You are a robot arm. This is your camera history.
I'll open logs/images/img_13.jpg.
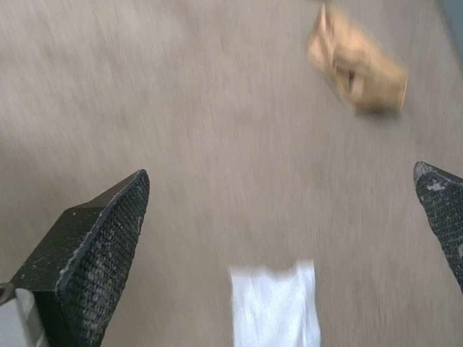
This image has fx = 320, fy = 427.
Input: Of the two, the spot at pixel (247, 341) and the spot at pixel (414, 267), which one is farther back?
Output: spot at pixel (414, 267)
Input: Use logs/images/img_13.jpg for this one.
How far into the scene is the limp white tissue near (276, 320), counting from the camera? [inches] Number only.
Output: 12.7
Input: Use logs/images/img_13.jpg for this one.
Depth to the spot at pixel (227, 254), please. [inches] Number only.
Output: 13.9
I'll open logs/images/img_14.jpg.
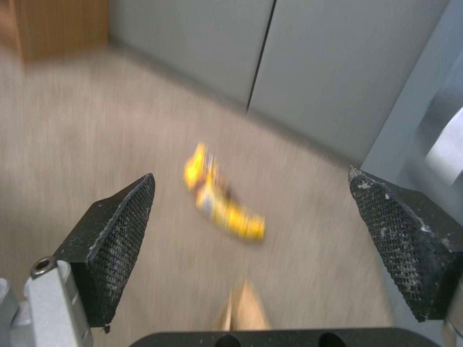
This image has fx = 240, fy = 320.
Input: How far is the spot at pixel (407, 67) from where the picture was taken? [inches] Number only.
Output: 23.3
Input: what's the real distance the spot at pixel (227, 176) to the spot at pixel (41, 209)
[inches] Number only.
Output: 13.6
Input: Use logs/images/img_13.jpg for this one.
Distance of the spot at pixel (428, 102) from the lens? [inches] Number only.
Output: 20.1
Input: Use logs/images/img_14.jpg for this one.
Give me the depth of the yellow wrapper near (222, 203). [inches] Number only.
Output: 18.1
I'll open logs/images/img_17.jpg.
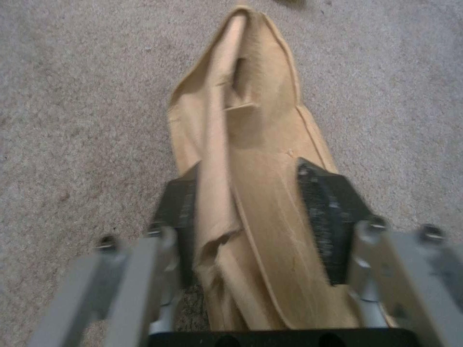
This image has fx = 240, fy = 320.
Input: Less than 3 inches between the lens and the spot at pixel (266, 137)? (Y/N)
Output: N
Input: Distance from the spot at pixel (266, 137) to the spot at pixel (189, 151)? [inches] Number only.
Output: 1.8
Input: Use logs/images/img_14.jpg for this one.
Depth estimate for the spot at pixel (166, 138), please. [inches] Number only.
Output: 23.1
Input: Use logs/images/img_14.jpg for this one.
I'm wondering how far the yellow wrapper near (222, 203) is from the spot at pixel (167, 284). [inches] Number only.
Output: 6.2
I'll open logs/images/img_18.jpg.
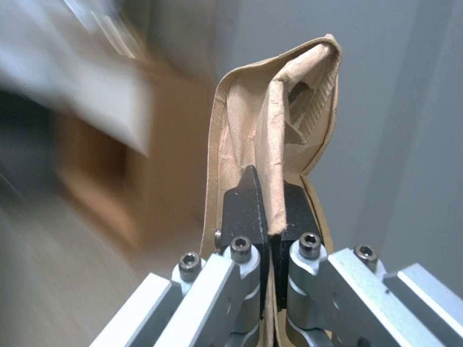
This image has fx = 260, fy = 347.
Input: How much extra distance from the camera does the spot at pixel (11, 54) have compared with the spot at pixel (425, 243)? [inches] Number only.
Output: 5.5
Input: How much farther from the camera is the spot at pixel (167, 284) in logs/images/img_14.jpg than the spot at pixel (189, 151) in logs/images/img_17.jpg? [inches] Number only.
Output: 8.5
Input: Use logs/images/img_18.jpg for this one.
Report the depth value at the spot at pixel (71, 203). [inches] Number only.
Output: 33.1
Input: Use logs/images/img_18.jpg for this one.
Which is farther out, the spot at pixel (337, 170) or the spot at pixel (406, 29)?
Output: spot at pixel (337, 170)
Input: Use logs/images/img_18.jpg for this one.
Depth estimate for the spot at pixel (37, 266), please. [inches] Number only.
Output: 24.2
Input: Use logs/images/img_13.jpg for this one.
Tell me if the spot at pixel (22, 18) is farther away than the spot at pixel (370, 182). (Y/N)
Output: Y
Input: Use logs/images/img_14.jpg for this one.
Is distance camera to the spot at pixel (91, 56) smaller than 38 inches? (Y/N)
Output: Y
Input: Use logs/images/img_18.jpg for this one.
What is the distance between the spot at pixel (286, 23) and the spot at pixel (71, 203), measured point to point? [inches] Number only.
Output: 30.7
